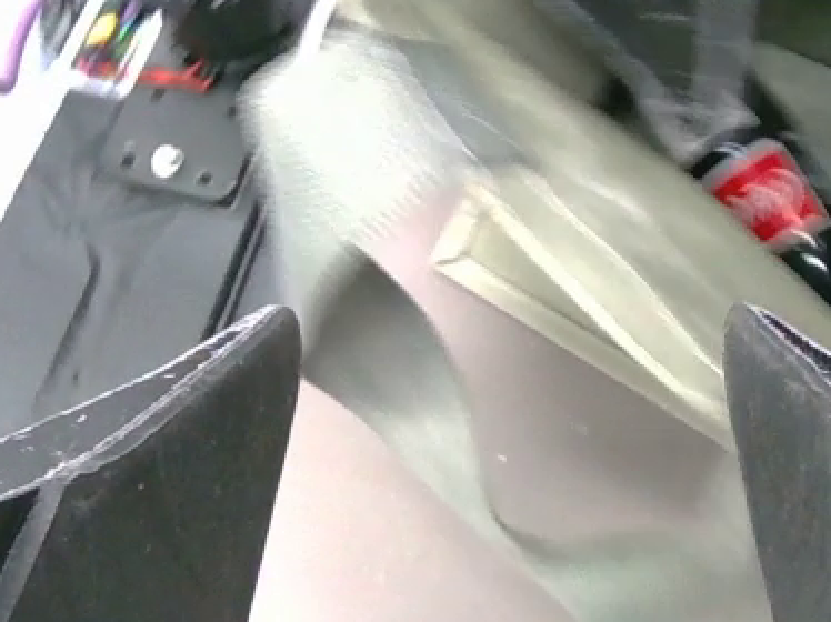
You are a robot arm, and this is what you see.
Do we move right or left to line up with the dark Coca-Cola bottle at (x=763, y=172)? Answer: Right, judging by the image.
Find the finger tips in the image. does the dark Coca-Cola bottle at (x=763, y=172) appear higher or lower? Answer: The dark Coca-Cola bottle at (x=763, y=172) is higher in the image.
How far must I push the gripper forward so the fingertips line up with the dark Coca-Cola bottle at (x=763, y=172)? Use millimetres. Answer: Approximately 192 mm.
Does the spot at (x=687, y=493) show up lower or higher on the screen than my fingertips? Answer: The spot at (x=687, y=493) is lower in the 2D image.
